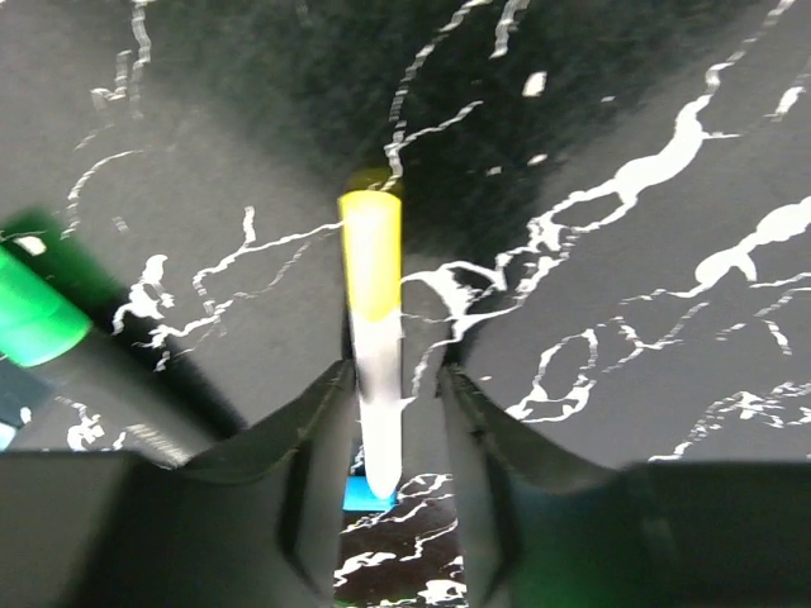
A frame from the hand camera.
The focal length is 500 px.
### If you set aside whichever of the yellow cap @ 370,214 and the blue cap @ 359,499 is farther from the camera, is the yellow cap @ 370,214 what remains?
Yes.

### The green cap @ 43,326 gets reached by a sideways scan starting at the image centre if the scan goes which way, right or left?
Left.

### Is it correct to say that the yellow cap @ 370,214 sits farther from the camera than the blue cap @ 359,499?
No.

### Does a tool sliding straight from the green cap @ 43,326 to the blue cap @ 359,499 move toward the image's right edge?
Yes.

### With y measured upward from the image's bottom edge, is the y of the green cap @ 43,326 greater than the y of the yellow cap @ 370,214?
No.

